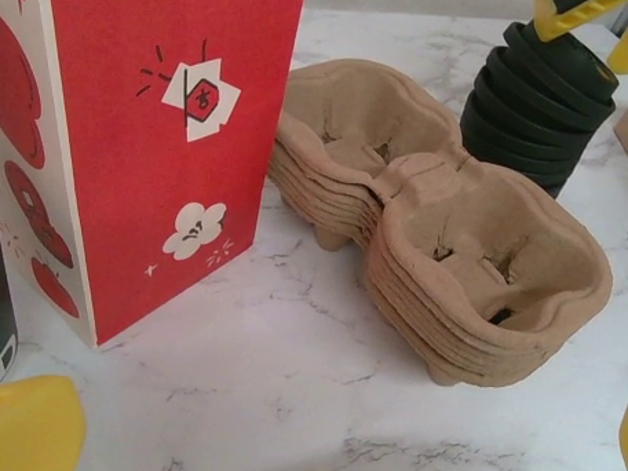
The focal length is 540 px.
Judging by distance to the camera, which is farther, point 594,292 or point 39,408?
point 594,292

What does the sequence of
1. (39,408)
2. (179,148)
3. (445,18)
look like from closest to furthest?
(39,408)
(179,148)
(445,18)

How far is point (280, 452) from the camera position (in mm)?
257

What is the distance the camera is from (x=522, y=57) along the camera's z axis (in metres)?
0.334

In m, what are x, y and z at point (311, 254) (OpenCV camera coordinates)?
(-0.001, 0.012, 0.344)

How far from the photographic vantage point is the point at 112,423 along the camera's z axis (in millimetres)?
253

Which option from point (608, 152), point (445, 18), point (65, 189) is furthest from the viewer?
point (445, 18)

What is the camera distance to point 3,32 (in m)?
0.172

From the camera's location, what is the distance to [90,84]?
176 mm

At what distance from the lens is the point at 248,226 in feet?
1.029

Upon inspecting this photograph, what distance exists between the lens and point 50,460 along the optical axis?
8.9 cm

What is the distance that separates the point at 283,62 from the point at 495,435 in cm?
21.9

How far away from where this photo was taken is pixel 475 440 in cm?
27.9

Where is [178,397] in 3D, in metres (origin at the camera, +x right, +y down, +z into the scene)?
(-0.066, 0.079, 0.267)

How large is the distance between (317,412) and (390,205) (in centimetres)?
11.1

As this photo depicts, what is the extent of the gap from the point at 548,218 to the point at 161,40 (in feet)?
0.683

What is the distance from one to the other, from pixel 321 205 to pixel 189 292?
0.089 m

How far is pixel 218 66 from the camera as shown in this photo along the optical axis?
0.217 metres

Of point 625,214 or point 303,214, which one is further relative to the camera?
point 625,214

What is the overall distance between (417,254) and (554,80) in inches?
6.51

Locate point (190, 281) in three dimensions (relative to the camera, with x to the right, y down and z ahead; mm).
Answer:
(-68, 26, 304)

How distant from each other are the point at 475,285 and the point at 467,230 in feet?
0.113

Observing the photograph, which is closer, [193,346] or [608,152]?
[193,346]
